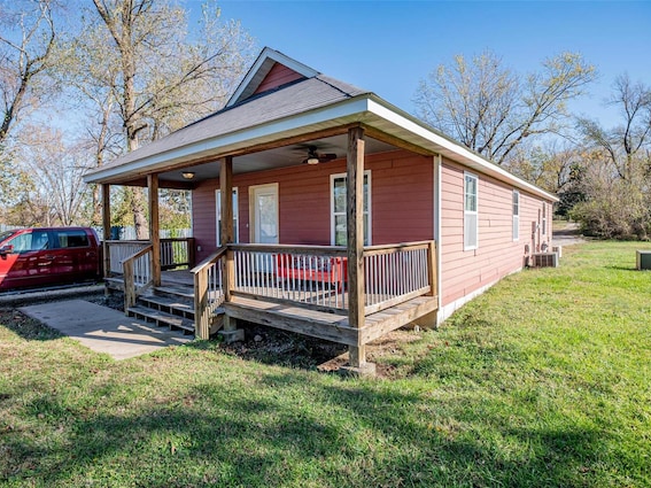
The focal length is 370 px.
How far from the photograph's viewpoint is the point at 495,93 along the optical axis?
81.2ft

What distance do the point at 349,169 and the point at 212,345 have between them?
3.11m

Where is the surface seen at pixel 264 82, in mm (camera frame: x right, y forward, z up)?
(-1302, 7921, 3453)

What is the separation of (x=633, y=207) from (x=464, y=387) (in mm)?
25463

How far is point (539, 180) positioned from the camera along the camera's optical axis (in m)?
32.3

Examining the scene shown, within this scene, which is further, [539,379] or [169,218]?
[169,218]

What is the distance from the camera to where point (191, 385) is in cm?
372

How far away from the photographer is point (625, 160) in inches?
1152

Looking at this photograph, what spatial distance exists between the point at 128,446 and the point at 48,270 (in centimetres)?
737

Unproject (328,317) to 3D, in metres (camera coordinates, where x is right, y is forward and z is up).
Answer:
(0.04, 4.63, -0.91)

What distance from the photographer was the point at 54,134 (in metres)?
20.3

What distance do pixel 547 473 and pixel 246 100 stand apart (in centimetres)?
768

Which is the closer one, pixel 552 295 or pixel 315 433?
pixel 315 433

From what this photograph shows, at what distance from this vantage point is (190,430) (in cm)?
288

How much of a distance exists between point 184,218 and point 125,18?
1163 centimetres

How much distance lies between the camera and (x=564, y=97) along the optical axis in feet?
77.9

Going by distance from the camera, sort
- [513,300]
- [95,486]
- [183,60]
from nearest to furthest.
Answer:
[95,486] → [513,300] → [183,60]

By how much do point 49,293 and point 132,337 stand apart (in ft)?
17.2

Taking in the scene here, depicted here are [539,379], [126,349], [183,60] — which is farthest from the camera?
[183,60]

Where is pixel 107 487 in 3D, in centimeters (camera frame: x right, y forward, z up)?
(-134, 226, -149)

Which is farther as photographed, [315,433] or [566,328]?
[566,328]

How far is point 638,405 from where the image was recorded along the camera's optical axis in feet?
10.7

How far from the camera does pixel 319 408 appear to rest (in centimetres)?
326
